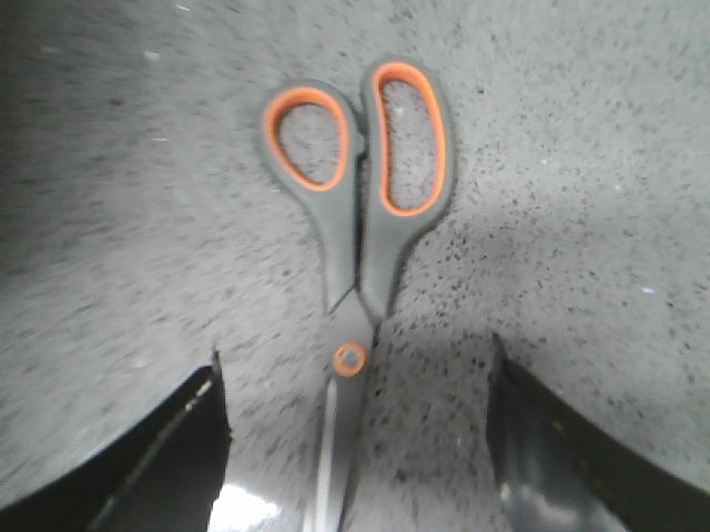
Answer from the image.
Distance from camera to the scissors located at (357, 200): does it exceed 50 cm? True or false?
False
Estimate the distance between the camera and the spot at pixel (433, 231). Tell me briefly.
Maybe 21.4 cm.
In the actual world, the scissors located at (357, 200) are how far from the spot at pixel (372, 307)? Tell me briefly.
Looks like 4.1 cm.
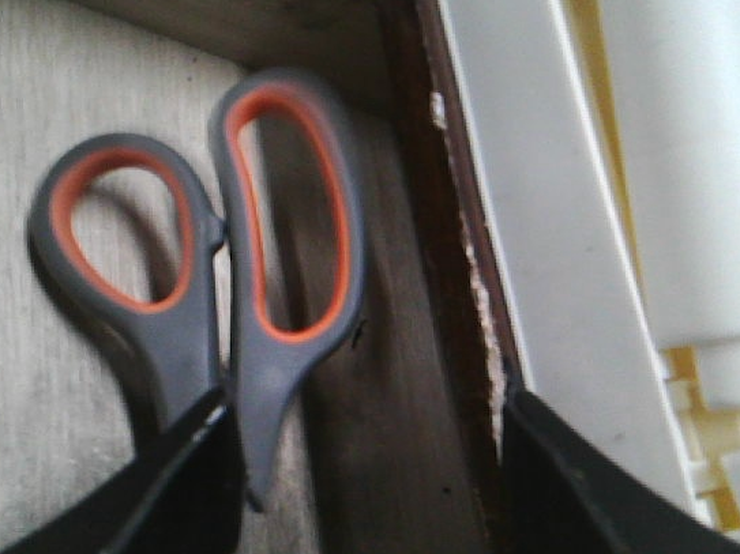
Distance from camera to the spot at pixel (560, 46): does it exceed 9.7 cm? True or false?
True
Estimate the distance between the camera and the spot at pixel (502, 308). Tell me briefly.
Maybe 12.7 cm.
In the actual world, the spot at pixel (203, 256) is how far from the spot at pixel (502, 308)? Tell me briefly.
Looks like 6.9 cm.
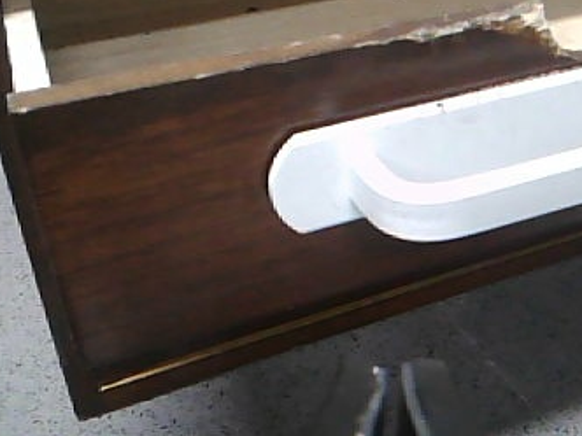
Distance from camera to the spot at pixel (65, 109): does it exceed 28 cm? True or false?
False
Estimate the distance between the camera and the spot at pixel (347, 373). Tell me briefly.
Maybe 10.7 cm.
In the actual world, the spot at pixel (335, 391) is how far from the spot at pixel (347, 373)? Tell me briefly.
Looks like 0.8 cm.
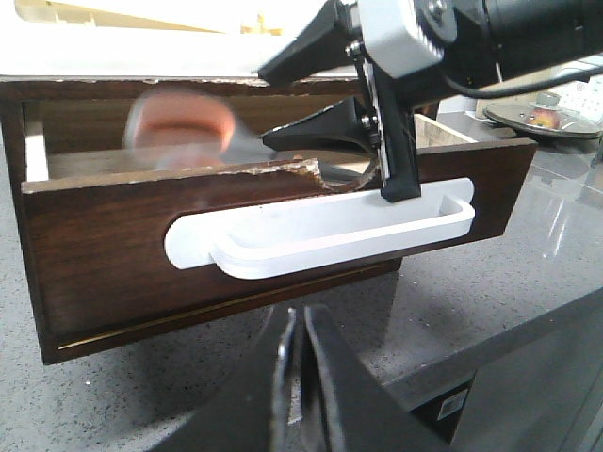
Distance from camera to the white handle located at (330, 227): does it exceed 50 cm? True or false?
False
Estimate the distance between the camera and the spot at pixel (141, 384). Tell me briefly.
Maybe 34.8 cm.
In the actual world, the open drawer located at (114, 245) is how far from the spot at pixel (233, 36)? Tell me briefly.
Looks like 17.1 cm.
